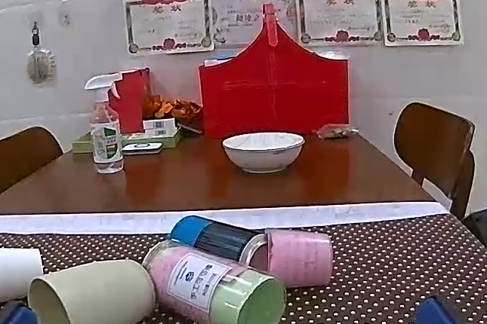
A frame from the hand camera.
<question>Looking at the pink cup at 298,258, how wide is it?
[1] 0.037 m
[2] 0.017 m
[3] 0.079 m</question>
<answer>[3] 0.079 m</answer>
